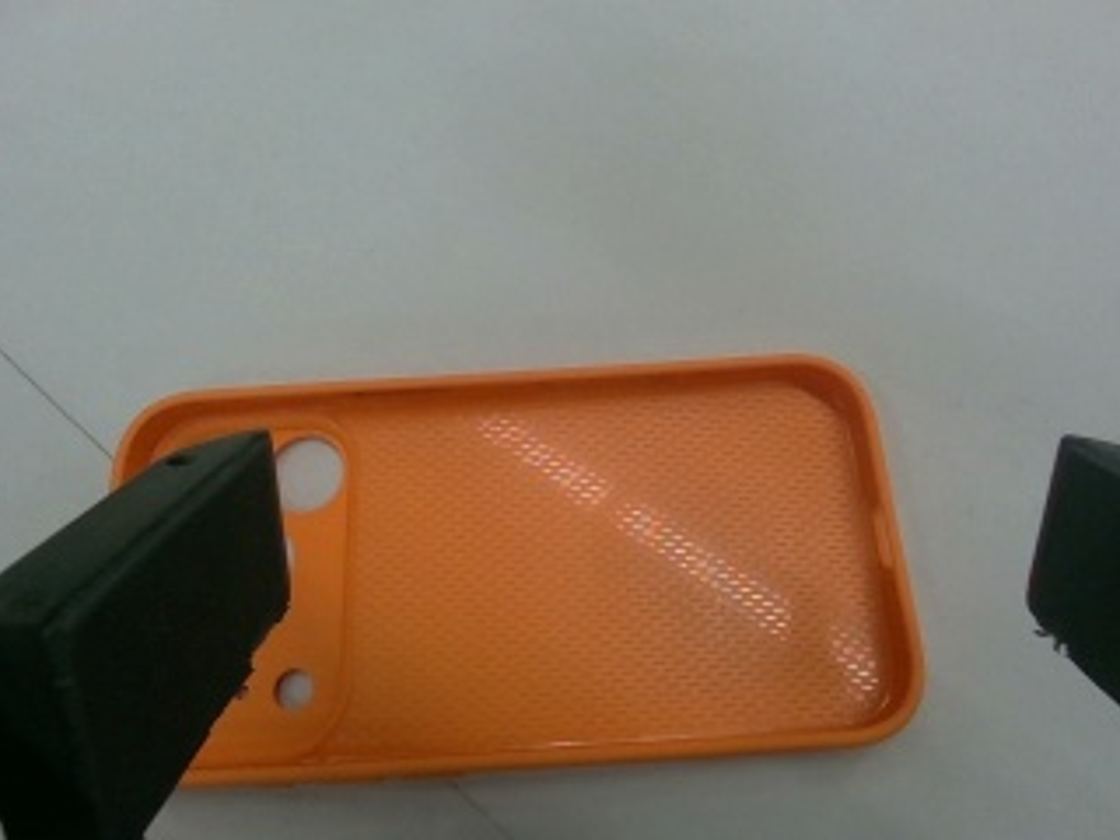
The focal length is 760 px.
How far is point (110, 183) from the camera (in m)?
0.195
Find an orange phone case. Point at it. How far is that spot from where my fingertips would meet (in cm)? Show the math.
Where the fingertips would meet: pixel (643, 463), depth ≈ 11.2 cm
Orange phone case: pixel (544, 561), depth ≈ 15.5 cm
Forward = object depth − fingertip depth = 15.5 − 11.2 = 4.3 cm
Right of the fingertips ≈ -1.7 cm
Down from the fingertips ≈ 2.2 cm
Total distance = √(forward² + right² + down²) = √(4.3² + (-1.7)² + 2.2²) = 5.1 cm
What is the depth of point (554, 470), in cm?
16.1
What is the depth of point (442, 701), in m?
0.147
